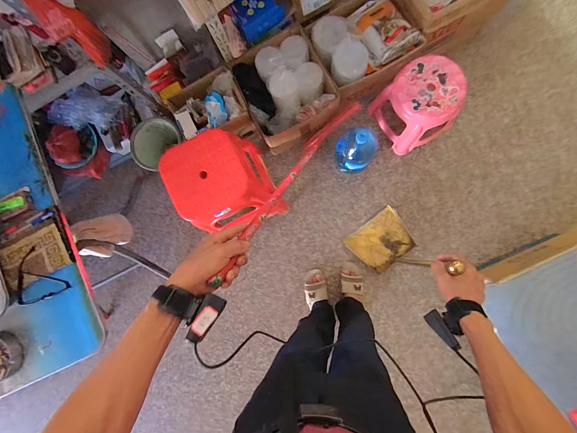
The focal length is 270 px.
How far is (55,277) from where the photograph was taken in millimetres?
656

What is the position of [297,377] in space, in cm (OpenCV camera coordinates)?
(2.0, 33.0, 55.0)

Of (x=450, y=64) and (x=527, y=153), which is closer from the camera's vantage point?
(x=450, y=64)

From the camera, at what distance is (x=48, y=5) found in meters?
0.673

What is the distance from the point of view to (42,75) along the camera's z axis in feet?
2.793

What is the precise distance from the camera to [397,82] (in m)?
1.055

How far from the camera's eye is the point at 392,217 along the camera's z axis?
4.046 feet

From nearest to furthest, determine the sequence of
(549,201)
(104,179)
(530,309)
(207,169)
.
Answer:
(207,169)
(530,309)
(549,201)
(104,179)

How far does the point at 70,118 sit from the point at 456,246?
6.080ft

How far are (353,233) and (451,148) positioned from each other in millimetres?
606

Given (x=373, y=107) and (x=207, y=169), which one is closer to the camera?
(x=207, y=169)

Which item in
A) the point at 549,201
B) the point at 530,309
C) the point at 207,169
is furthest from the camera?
the point at 549,201

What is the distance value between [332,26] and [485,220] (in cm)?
107.8

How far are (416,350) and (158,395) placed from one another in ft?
4.080

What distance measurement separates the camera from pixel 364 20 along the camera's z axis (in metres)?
1.085

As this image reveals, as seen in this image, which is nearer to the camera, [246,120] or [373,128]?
[246,120]

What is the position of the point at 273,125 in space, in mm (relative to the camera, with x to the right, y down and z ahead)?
(-69, -419, 1222)

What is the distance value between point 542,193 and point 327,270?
3.283 feet

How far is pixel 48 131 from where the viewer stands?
123.5 centimetres

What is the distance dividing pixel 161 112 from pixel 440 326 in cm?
127.4

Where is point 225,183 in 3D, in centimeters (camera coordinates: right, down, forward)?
(-20.3, -10.7, 86.1)

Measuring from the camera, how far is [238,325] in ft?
4.249

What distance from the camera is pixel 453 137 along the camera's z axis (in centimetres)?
127.3
